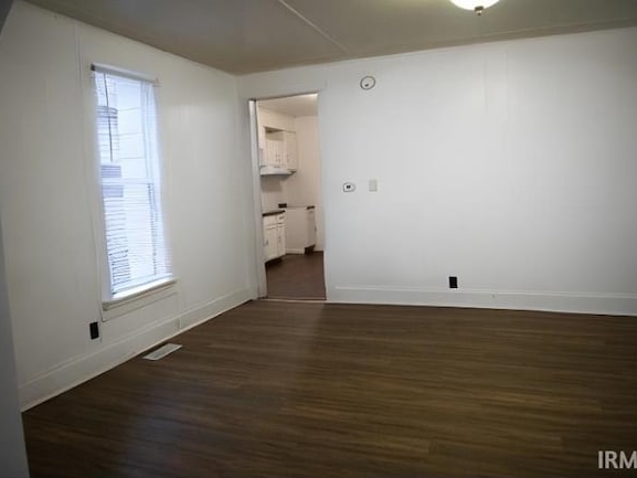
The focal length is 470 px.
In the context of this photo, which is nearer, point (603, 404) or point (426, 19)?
point (603, 404)

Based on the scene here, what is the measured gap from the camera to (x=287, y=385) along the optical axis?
2.96m

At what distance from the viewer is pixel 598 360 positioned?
3.15 meters

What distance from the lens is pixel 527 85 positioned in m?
4.20

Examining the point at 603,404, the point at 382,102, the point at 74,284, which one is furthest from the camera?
the point at 382,102

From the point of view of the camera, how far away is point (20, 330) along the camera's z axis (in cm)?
277

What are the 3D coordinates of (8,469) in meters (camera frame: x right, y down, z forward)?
(-1.13, 0.84, 1.70)

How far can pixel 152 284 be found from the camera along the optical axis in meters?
3.83

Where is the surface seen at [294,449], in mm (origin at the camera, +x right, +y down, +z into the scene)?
(-116, 1005, 2247)

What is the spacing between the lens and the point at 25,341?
2.81 meters

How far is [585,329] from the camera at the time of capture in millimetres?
3779

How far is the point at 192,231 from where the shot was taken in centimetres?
434

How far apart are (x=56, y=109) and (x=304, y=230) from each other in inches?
224

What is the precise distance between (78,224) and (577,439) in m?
3.17

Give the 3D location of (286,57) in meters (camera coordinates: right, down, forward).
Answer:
(-0.30, -1.70, 4.43)

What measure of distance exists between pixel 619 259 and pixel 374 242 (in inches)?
85.0

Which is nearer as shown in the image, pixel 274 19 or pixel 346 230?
pixel 274 19

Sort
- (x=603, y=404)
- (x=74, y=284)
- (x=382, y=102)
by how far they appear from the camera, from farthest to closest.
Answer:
(x=382, y=102), (x=74, y=284), (x=603, y=404)

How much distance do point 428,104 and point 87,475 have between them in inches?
155

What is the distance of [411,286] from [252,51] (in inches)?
106

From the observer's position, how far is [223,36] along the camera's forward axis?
12.1 feet

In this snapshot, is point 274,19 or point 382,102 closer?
point 274,19

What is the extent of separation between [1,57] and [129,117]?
1003 mm
